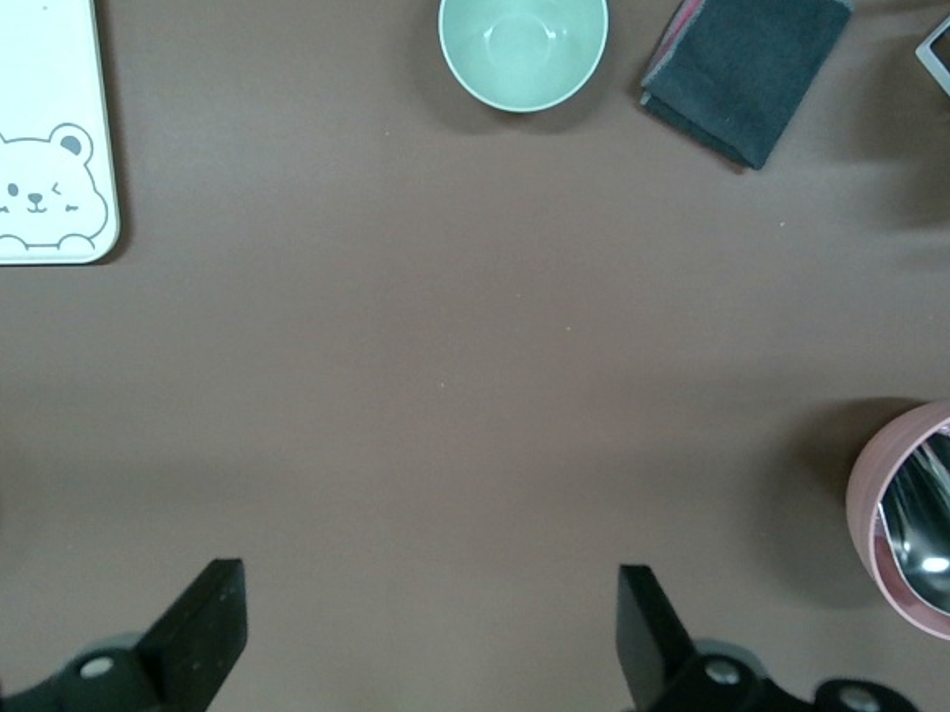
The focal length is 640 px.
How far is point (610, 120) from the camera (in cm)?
50.4
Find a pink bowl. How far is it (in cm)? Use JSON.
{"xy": [901, 436], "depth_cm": 47.4}
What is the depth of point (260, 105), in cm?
50.4
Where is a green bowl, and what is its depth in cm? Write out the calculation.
Location: (524, 17)
Opposite edges: (439, 32), (607, 32)
Size in the image = 607 − 439 = 168 px
True size ≈ 12.1 cm
Distance from the camera = focal length × true size ÷ size in the image = 640 × 12.1 ÷ 168 = 46.1 cm
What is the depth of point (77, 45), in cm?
49.2
